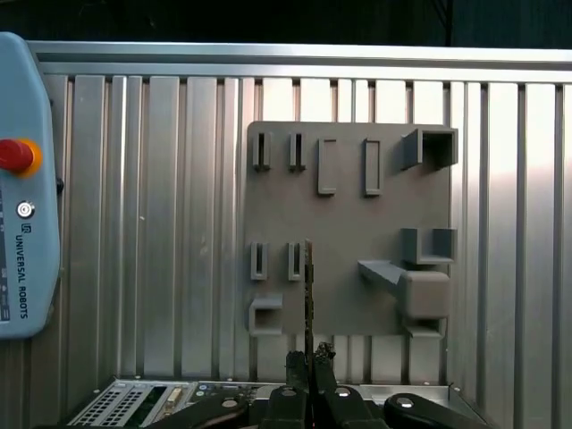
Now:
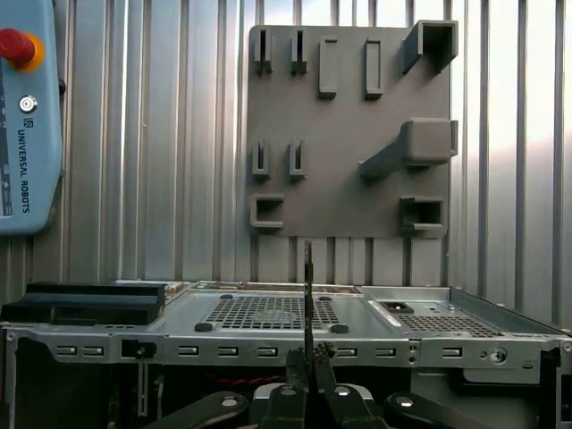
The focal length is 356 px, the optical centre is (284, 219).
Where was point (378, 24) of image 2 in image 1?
[377, 118]
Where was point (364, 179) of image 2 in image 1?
[363, 278]
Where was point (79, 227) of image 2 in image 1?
[78, 323]
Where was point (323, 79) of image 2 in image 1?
[321, 179]
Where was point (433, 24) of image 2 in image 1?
[432, 132]
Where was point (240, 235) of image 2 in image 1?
[239, 332]
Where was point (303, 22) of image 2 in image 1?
[302, 115]
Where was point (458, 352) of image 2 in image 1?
out of view
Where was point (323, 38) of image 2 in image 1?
[321, 139]
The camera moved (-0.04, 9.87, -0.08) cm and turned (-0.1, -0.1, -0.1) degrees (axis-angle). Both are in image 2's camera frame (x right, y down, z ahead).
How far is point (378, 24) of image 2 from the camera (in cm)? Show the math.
Same point in image 1: (377, 118)
Lens distortion: small
Corrected for the turn = (377, 118) rotated by (0.1, 0.1, 0.1) degrees = (378, 117)
Shift in y = 117 - 24 = 93 px
Pixels from centre = 117 - 219 = -102 px
Depth = (focal length × move down - pixels from centre × move ahead) / shift = (356 × 9.87 - (-102) × (-0.08)) / 93 = (3513.72 - 8.16) / 93 = 3505.56 / 93 = 37.7 cm
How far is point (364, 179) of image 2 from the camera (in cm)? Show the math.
Same point in image 1: (363, 278)
Lens distortion: small
Corrected for the turn = (363, 278) rotated by (0.1, 0.1, 0.1) degrees = (364, 278)
Shift in y = 278 - 179 = 99 px
Pixels from centre = 278 - 219 = 59 px
Depth = (focal length × move down - pixels from centre × move ahead) / shift = (356 × 9.87 - 59 × (-0.08)) / 99 = (3513.72 - (-4.72)) / 99 = 3518.44 / 99 = 35.5 cm
